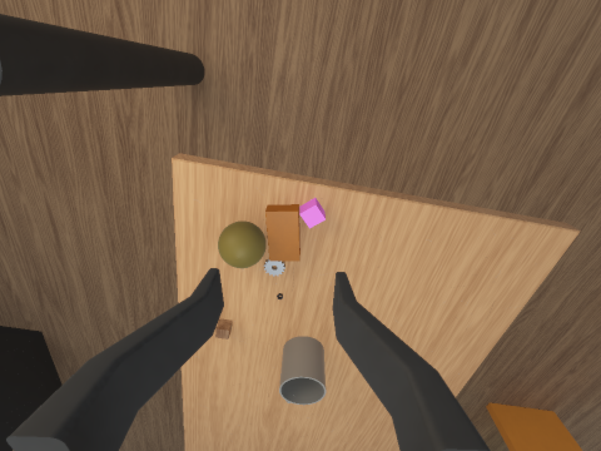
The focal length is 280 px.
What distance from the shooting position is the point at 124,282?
1.330m

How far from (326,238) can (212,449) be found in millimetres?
710

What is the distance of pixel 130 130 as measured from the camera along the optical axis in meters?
0.996

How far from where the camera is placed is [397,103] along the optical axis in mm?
928

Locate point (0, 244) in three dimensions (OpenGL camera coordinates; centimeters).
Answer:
(-134.9, -8.7, -124.7)

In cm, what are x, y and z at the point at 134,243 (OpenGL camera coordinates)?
(-73.4, -8.0, -122.3)

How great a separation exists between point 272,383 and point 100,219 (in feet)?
3.410

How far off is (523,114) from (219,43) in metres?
1.029

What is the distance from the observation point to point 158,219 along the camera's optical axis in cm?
116.4

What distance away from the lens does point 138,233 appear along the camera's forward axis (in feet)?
3.932

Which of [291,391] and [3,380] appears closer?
[291,391]

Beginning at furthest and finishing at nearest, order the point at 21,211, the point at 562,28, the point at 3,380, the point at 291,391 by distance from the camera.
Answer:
1. the point at 3,380
2. the point at 21,211
3. the point at 562,28
4. the point at 291,391

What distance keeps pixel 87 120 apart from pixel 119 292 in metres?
0.806

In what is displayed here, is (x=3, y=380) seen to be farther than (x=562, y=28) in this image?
Yes

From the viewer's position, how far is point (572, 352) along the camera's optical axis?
1.472m

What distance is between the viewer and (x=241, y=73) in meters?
0.900

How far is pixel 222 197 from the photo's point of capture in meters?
0.394
